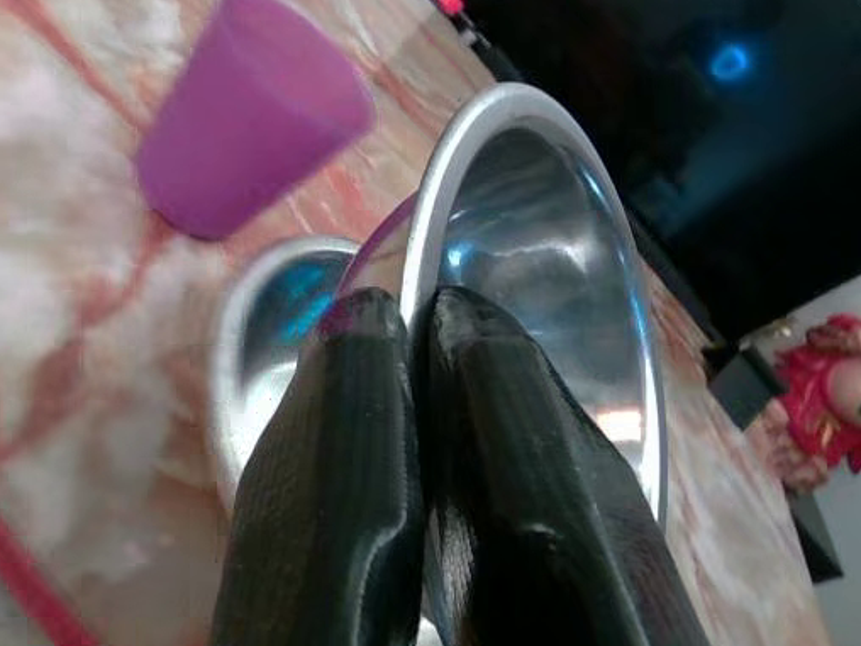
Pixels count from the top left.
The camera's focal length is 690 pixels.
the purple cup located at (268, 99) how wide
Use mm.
58
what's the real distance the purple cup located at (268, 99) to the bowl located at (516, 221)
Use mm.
102
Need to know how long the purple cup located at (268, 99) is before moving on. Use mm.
97
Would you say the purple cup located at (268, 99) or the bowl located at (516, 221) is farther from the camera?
purple cup
